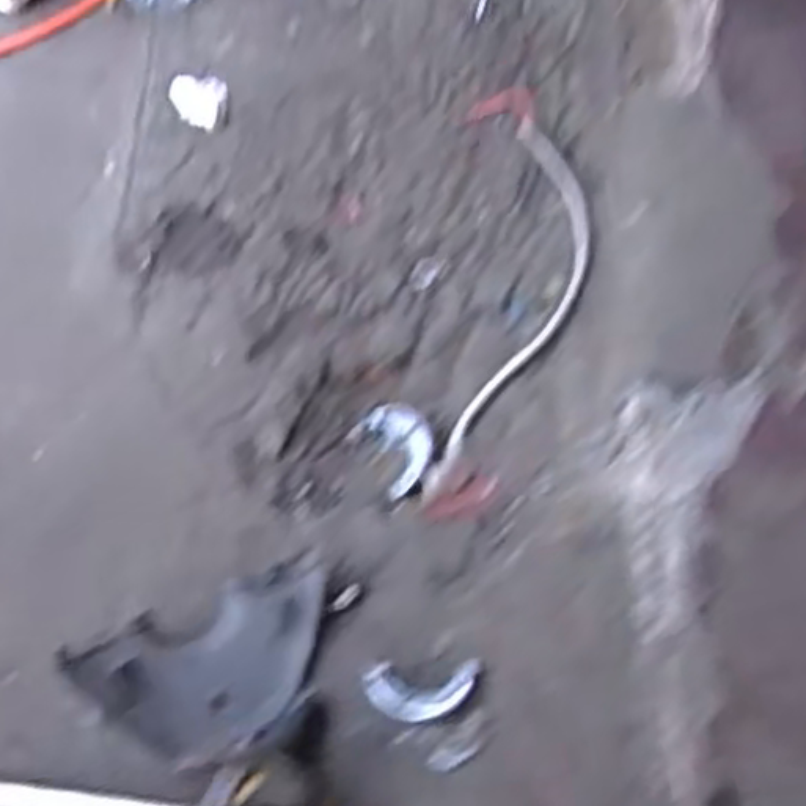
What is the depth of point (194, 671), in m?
0.857
